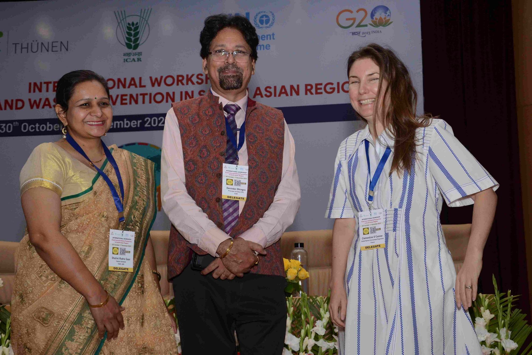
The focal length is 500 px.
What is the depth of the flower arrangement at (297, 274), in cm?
287.9
